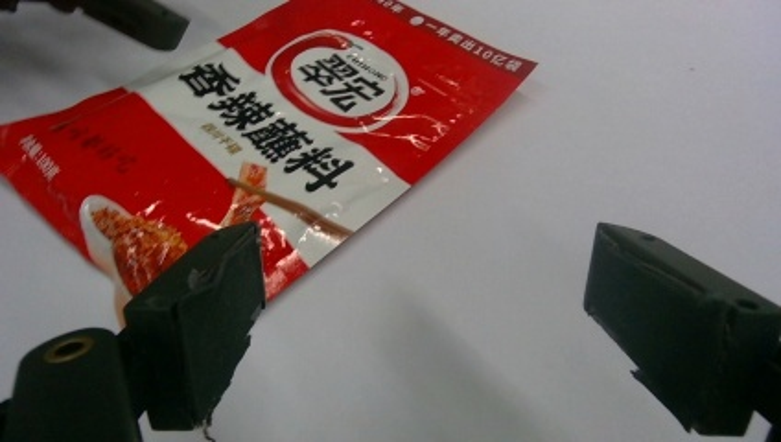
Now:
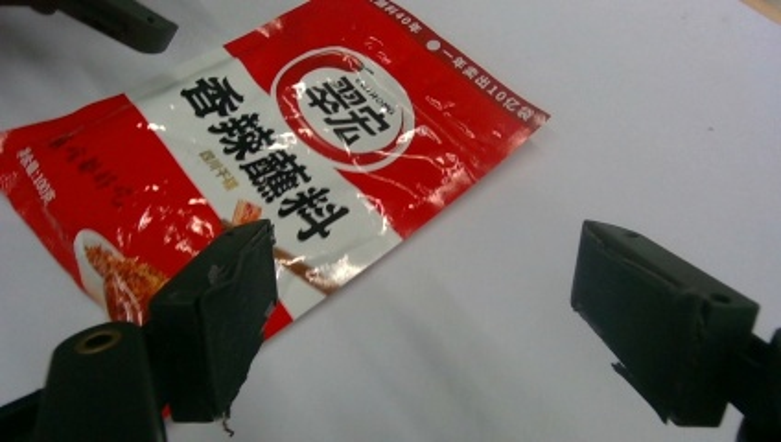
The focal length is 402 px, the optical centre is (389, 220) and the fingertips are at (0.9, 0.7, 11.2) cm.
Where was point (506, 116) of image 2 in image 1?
[494, 70]
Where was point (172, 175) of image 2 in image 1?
[175, 145]
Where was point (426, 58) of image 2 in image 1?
[411, 31]
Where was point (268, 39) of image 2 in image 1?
[258, 31]
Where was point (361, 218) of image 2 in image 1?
[367, 169]
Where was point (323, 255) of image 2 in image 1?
[332, 203]
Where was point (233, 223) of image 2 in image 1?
[239, 181]
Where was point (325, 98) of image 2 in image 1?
[318, 73]
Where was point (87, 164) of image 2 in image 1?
[90, 141]
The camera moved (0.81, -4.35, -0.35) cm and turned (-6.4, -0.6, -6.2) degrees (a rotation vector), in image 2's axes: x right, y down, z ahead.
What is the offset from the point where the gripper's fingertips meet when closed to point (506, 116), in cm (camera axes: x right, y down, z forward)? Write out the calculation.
In image 1: (494, 70)
Lens distortion: small
Without the rotation = (494, 70) rotated by (6.4, 0.6, 6.2) degrees = (523, 29)
Disparity in y = 29 - 116 = -87 px
Pixels from centre = 29 - 220 = -191 px
Depth = (focal length · move down - pixels from centre · move ahead) / disparity = (402 · (-4.35) - (-191) · (-0.35)) / (-87) = (-1748.7 - 66.85) / (-87) = -1815.55 / (-87) = 20.9 cm
Right of the camera = (x - centre x) · depth / focal length = (506 - 389) · 20.9 / 402 = 6.1 cm
Down from the camera = (y - centre y) · depth / focal length = (116 - 220) · 20.9 / 402 = -5.4 cm
From the fingertips = (right, down, depth) - fingertips = (6.1, -5.4, 20.9) - (0.9, 0.7, 11.2) = (5.2, -6.1, 9.7) cm
Is that point where the fingertips would close? no
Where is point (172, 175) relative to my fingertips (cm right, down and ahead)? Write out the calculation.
In image 1: (175, 145)
Lens distortion: small
Without the rotation = (175, 145) rotated by (6.4, 0.6, 6.2) degrees = (186, 75)
Disparity in y = 75 - 175 = -100 px
Pixels from centre = 75 - 220 = -145 px
Depth = (focal length · move down - pixels from centre · move ahead) / disparity = (402 · (-4.35) - (-145) · (-0.35)) / (-100) = (-1748.7 - 50.75) / (-100) = -1799.45 / (-100) = 18.0 cm
Right of the camera = (x - centre x) · depth / focal length = (172 - 389) · 18.0 / 402 = -9.7 cm
Down from the camera = (y - centre y) · depth / focal length = (175 - 220) · 18.0 / 402 = -2.0 cm
From the fingertips = (right, down, depth) - fingertips = (-9.7, -2.0, 18.0) - (0.9, 0.7, 11.2) = (-10.6, -2.7, 6.8) cm
Is that point where the fingertips would close? no
